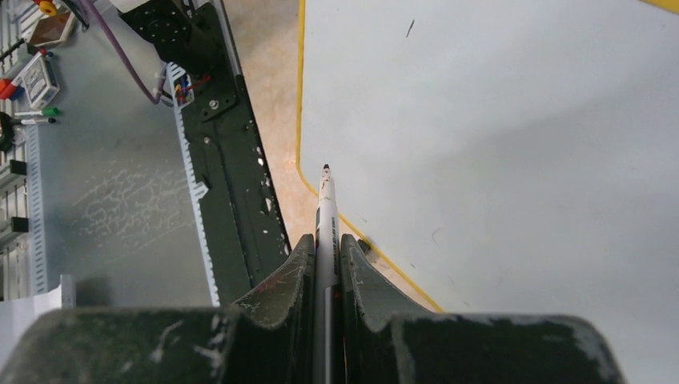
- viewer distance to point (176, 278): 486 millimeters.
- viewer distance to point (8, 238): 633 millimeters.
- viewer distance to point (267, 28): 506 millimeters.
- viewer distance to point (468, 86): 194 millimeters.
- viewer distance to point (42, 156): 662 millimeters.
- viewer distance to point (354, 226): 378 millimeters.
